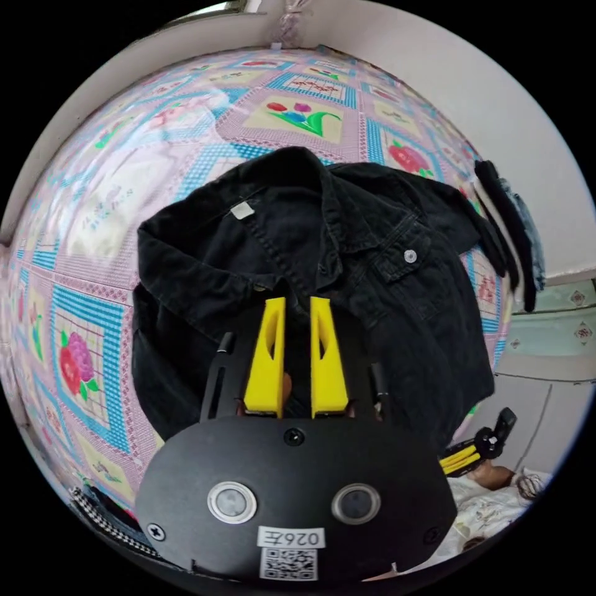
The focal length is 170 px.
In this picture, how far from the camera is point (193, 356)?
14 centimeters.

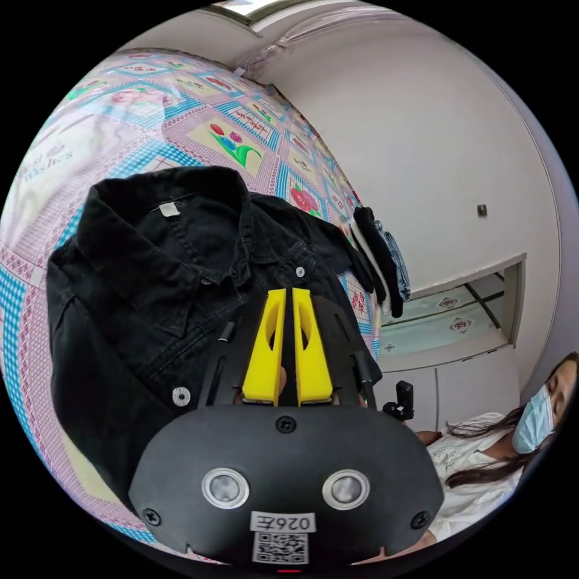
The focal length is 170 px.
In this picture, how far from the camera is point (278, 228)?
26 centimeters.

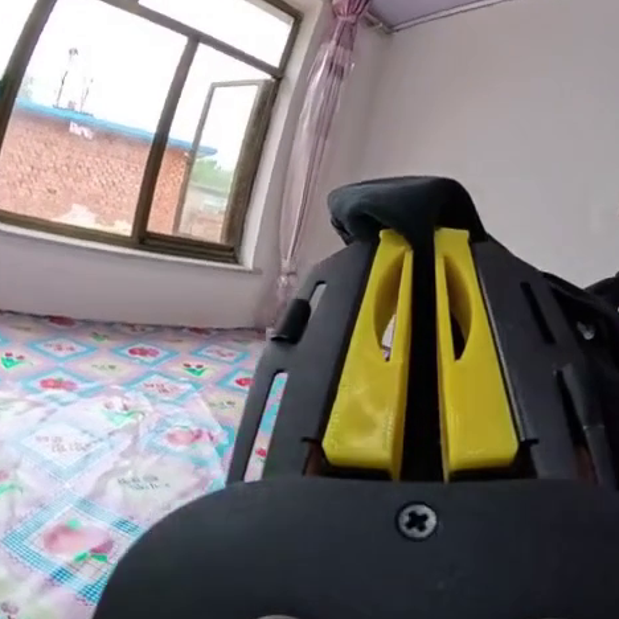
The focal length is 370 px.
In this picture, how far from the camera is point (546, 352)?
7 centimeters.

